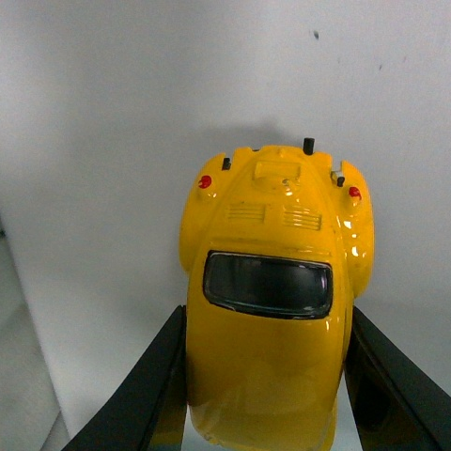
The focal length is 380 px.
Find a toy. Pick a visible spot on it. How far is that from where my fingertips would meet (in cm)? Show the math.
Where the fingertips would meet: pixel (257, 309), depth ≈ 10.2 cm
Toy: pixel (271, 309), depth ≈ 7.4 cm
Ahead = object depth − fingertip depth = 7.4 − 10.2 = -2.8 cm
Right of the fingertips ≈ 0.0 cm
Down from the fingertips ≈ -0.6 cm
Total distance = √(ahead² + right² + down²) = √((-2.8)² + 0.0² + (-0.6)²) = 2.9 cm
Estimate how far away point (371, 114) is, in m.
0.096
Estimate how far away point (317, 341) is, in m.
0.074
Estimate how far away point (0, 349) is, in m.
0.160
